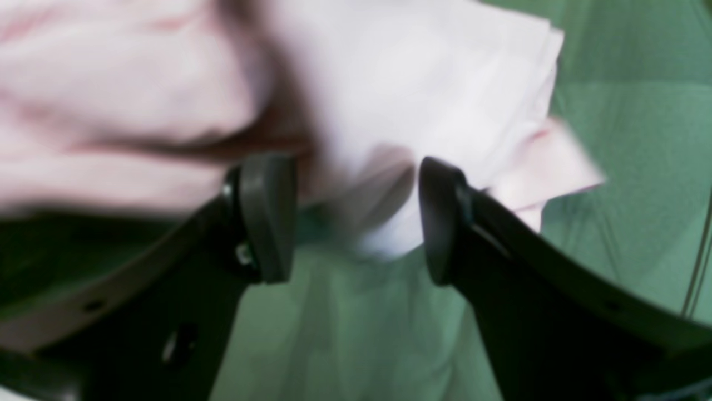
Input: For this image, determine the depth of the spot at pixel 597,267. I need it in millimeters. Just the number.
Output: 189
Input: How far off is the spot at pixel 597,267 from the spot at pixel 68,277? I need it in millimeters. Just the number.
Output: 301
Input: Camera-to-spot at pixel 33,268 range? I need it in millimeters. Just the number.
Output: 153
